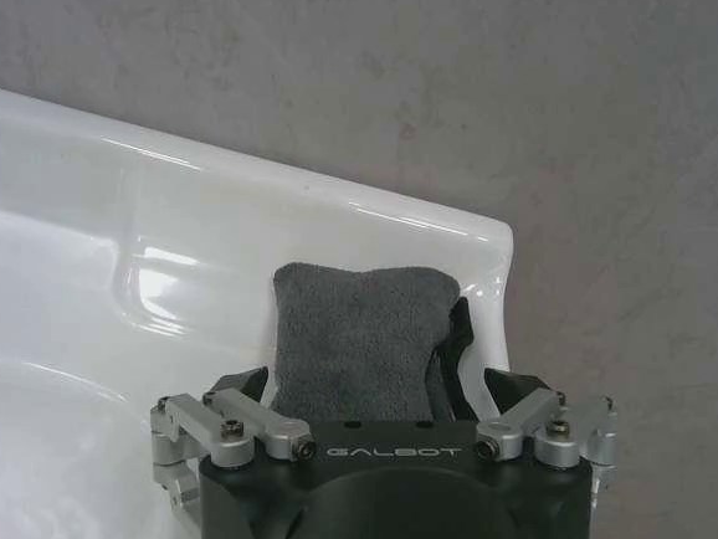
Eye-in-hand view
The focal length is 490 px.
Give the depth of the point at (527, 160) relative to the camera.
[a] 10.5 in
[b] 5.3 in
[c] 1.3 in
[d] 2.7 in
a
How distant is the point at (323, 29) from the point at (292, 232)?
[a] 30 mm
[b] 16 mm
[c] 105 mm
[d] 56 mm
c
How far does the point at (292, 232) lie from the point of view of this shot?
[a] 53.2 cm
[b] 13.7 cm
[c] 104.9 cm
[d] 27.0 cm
d
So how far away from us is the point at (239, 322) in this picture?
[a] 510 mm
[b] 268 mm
b
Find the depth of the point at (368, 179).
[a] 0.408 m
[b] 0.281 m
b
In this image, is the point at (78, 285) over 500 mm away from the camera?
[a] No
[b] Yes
a
